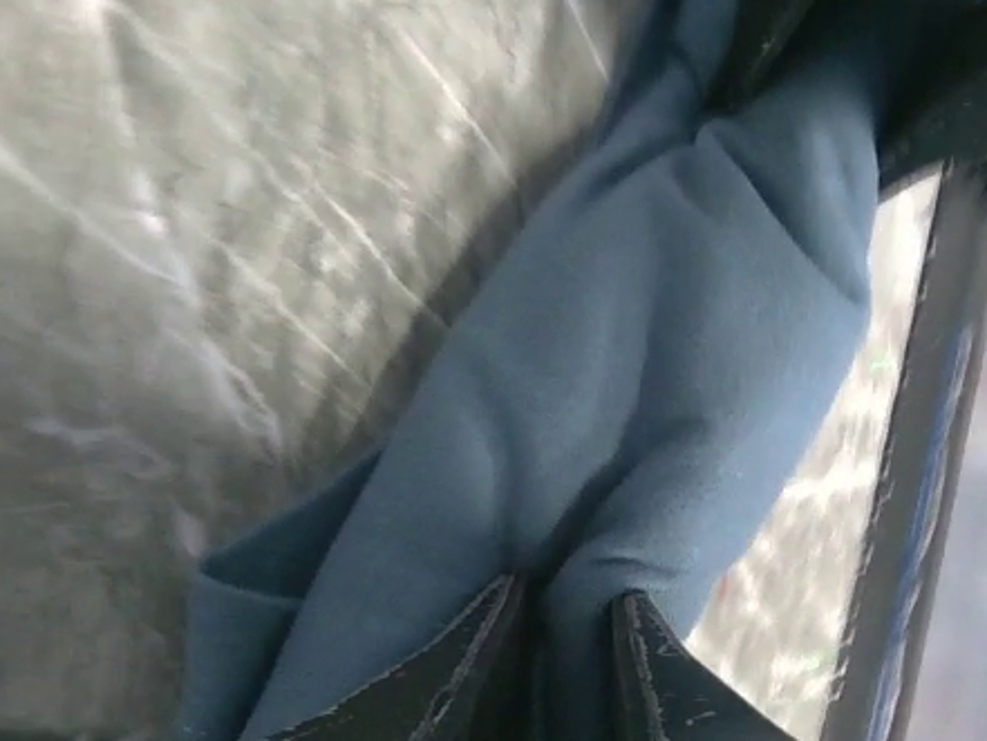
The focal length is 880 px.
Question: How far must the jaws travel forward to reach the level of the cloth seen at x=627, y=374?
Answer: 38 millimeters

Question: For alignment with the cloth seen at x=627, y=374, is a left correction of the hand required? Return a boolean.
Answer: false

